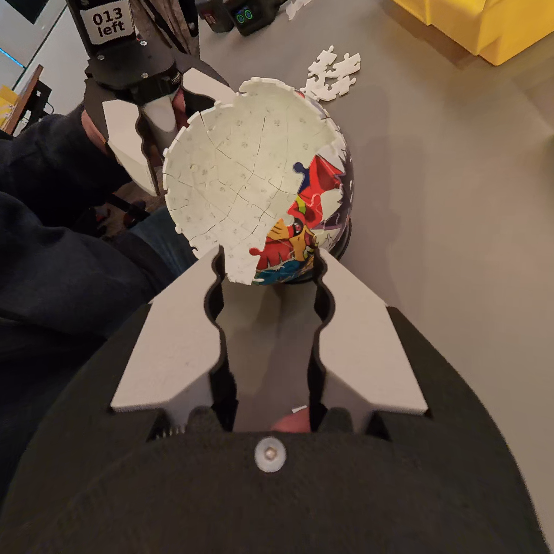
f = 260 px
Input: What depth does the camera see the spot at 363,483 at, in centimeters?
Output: 4.7 cm.
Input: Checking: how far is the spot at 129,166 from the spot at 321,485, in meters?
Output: They're about 0.226 m apart.
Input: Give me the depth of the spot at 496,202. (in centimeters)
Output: Approximately 17.0 cm.
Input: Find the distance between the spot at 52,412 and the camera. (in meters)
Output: Maybe 0.058 m.
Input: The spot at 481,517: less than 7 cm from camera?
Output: Yes
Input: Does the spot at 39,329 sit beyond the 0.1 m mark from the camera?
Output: Yes
